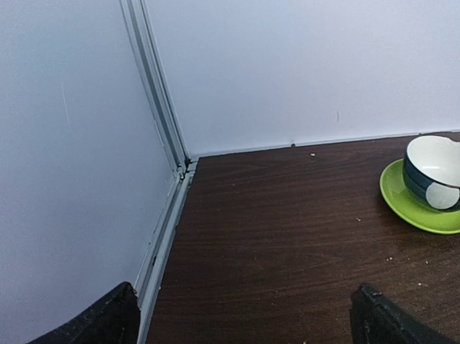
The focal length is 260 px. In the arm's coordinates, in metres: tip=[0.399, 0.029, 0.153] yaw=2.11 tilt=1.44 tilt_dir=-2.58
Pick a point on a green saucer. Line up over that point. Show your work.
Green saucer: at (434, 221)
Where the gripper would land: below the picture
Error right in the picture ~ 0.208 m
Error up in the picture ~ 0.128 m
Picture right, in the arm's axes = (cos(yaw), sin(yaw)) = (cos(2.11), sin(2.11)) = (-0.513, 0.858)
Picture up, in the arm's axes = (-sin(yaw), cos(yaw)) = (-0.858, -0.513)
Move = error right * picture right + error up * picture up = 0.208 * (-0.513, 0.858) + 0.128 * (-0.858, -0.513) = (-0.217, 0.113) m
New position = tip + move = (0.399, 0.029) + (-0.217, 0.113) = (0.182, 0.142) m
Distance to move = sqrt((-0.217)**2 + 0.113**2) = 0.245 m
Already lined up (within 0.02 m)? 0.245 >= 0.02, so no
